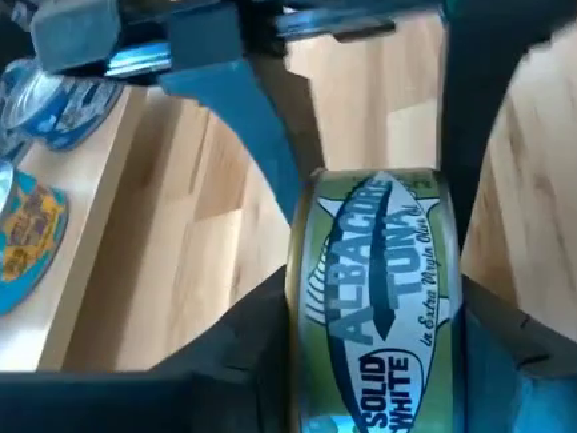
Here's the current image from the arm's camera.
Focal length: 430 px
* **depth difference (the point at (68, 81) farther than the point at (231, 236)):** 3.6 cm
* **more distant of the point at (443, 225) / the point at (125, 99):** the point at (125, 99)
* **depth of the point at (373, 56):** 23.7 cm
* **distance camera to the point at (473, 387):** 7.3 cm
* **range to the point at (279, 73):** 12.9 cm
